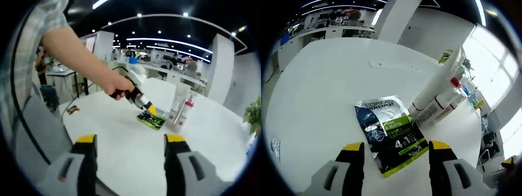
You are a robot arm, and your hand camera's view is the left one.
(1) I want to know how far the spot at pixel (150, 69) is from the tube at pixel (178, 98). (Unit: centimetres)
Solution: around 301 cm
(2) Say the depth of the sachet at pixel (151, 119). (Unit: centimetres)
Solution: around 36 cm
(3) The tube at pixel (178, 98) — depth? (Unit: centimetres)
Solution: around 28 cm
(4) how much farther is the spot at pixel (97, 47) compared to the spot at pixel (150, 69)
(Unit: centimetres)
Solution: around 67 cm
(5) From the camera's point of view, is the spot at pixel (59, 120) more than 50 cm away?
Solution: no
